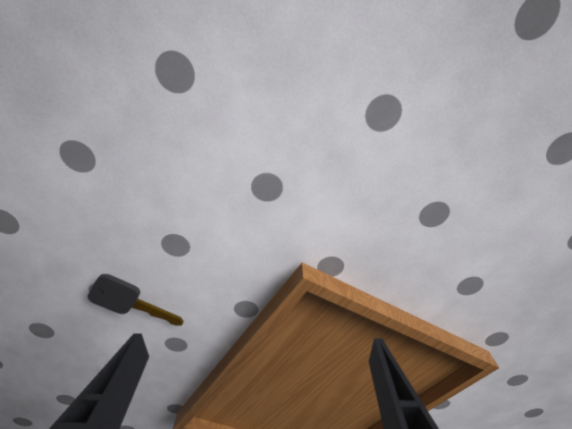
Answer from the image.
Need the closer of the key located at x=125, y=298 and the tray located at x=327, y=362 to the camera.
The key.
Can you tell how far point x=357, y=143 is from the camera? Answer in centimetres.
~13.1 centimetres.
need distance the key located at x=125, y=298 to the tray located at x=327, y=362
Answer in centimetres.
~13.7 centimetres.
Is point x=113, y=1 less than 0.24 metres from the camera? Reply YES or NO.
YES.
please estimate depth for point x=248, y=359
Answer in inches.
~8.1 inches.
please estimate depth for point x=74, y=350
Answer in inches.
~8.0 inches.
